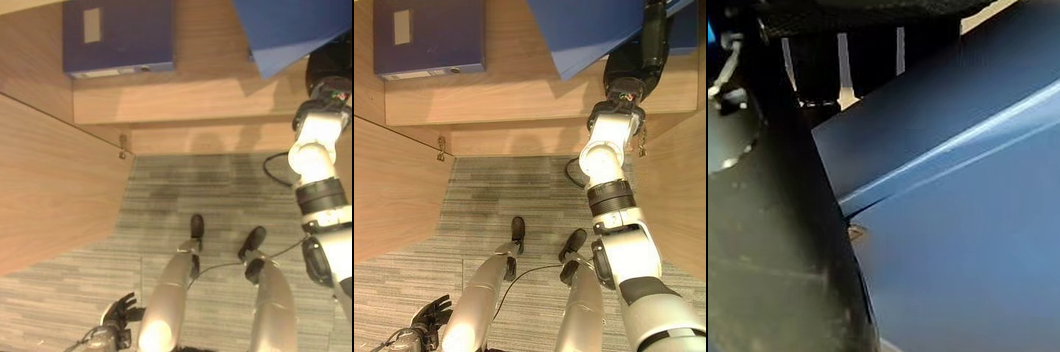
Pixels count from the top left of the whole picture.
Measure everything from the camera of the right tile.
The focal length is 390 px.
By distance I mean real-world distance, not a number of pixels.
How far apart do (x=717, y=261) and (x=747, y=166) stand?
0.019 metres

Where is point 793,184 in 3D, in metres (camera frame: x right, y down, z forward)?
(-0.016, 0.001, 0.069)

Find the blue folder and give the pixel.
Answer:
(1030, 248)

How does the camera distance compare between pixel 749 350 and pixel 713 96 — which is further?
pixel 749 350

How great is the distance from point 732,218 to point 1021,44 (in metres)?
0.076

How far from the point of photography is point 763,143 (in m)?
0.062

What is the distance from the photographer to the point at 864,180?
0.094 metres

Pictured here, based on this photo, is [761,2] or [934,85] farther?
[934,85]

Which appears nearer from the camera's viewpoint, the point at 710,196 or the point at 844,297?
the point at 710,196

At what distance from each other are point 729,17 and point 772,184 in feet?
0.091

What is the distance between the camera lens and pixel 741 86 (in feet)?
0.187

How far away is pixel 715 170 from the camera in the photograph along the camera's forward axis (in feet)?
0.189

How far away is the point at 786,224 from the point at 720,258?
0.042 ft

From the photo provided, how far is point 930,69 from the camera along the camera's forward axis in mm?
102

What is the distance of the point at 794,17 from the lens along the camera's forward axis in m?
0.066

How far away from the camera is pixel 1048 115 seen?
0.092 meters

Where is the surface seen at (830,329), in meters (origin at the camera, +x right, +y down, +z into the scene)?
(-0.012, 0.032, 0.085)

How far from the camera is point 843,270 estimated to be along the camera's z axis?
0.270 feet
